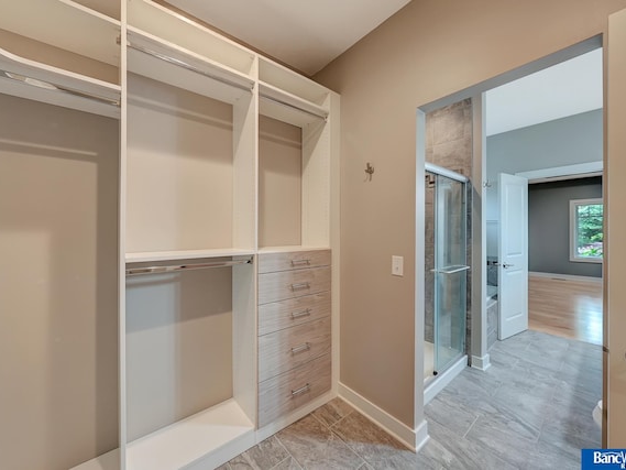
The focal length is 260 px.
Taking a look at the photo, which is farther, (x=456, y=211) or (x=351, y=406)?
(x=456, y=211)

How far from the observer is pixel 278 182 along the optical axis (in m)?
2.14

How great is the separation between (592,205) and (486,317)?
7.32 m

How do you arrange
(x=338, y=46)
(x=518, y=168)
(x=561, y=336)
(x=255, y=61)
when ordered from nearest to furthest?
(x=255, y=61)
(x=338, y=46)
(x=561, y=336)
(x=518, y=168)

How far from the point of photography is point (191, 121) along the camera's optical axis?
171 centimetres

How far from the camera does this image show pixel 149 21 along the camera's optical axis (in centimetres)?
136

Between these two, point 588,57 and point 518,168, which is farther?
point 518,168

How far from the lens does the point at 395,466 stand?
60.3 inches

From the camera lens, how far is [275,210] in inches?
83.8

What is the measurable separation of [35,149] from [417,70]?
2143 mm

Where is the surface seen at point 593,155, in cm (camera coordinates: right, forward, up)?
(403, 376, 114)

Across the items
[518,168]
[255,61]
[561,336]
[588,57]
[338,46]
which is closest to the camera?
[255,61]

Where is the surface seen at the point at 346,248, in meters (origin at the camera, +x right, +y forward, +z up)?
(0.27, 2.11, -0.11)

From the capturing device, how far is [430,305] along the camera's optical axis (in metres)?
2.61

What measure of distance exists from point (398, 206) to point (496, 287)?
2.57 m

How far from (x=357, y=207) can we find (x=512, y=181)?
116 inches

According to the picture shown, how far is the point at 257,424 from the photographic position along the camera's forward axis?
1.65 metres

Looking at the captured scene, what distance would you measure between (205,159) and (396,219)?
138 centimetres

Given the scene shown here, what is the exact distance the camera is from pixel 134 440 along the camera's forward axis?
153cm

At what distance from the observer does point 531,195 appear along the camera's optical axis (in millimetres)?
8100

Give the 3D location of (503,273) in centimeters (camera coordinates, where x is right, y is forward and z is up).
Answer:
(244, 333, -49)

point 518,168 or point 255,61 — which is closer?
point 255,61

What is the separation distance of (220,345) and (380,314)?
1.17m
